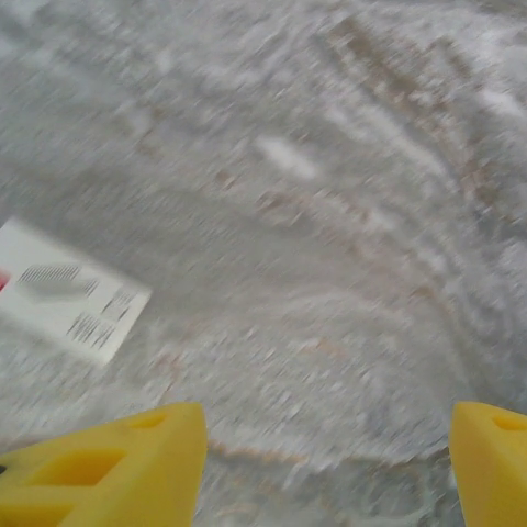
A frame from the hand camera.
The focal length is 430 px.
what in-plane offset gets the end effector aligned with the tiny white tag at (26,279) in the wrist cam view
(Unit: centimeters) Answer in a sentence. To point right at the tiny white tag at (26,279), I need to shift 10.5 cm to the left and 0.2 cm up.
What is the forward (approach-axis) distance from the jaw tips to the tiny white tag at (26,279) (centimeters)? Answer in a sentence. The axial distance from the jaws to the tiny white tag at (26,279) is 6.3 cm.
